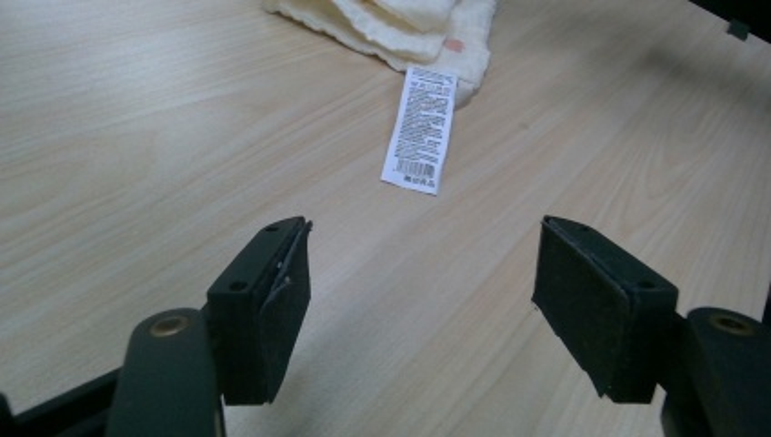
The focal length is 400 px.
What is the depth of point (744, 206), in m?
0.243
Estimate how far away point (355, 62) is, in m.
0.241
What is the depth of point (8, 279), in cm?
13.1
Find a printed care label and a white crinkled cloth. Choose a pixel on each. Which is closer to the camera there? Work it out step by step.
Printed care label: pixel (424, 121), depth ~ 21.1 cm
White crinkled cloth: pixel (426, 33), depth ~ 26.5 cm
Comparison: 21.1 < 26.5
Closer to the camera: printed care label
